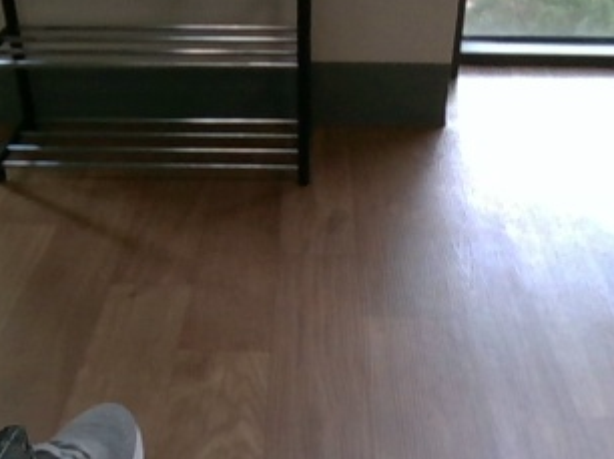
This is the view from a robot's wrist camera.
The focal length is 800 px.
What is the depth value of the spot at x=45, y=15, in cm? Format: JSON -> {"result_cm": 126.4}
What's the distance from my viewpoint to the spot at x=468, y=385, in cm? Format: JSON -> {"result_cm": 83.3}
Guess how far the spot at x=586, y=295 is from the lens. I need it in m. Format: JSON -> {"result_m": 0.981}
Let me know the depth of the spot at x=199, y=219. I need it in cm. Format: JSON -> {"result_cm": 112.8}
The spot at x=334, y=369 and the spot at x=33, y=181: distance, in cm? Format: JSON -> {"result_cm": 62.6}
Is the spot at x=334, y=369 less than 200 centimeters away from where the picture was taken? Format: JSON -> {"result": true}
